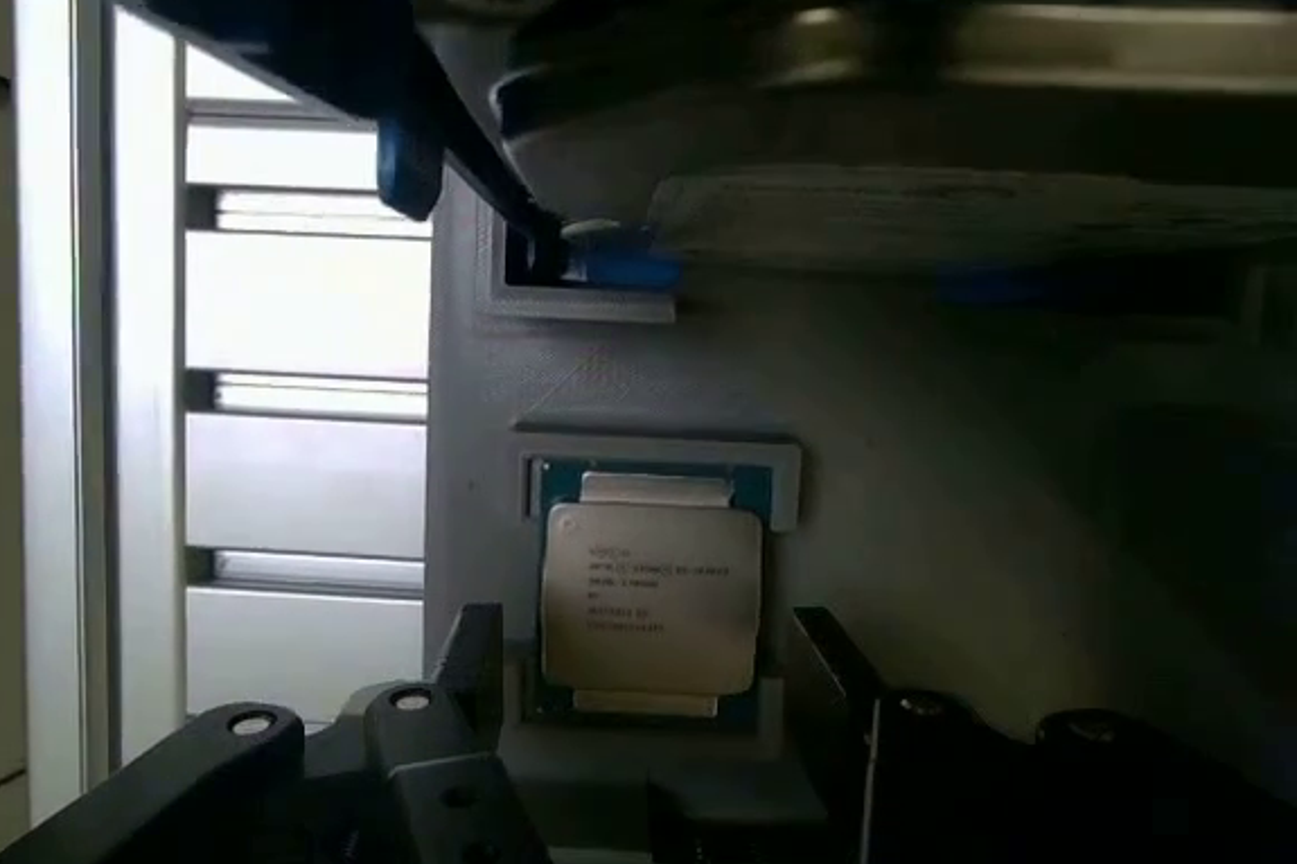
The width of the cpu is four centimetres.
